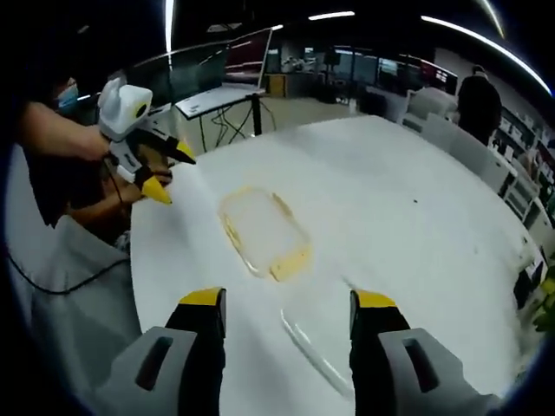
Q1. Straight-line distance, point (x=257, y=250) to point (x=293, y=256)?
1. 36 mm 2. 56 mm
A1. 2.

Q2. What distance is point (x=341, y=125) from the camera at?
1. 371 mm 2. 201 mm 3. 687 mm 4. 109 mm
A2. 3.

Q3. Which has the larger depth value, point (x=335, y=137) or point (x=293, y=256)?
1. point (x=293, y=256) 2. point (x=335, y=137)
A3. 2.

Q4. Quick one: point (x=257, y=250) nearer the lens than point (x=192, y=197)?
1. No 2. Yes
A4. 2.

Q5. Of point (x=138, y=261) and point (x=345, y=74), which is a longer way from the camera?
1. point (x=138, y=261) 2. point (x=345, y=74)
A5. 2.

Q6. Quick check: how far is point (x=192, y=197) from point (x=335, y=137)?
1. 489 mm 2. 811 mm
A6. 1.

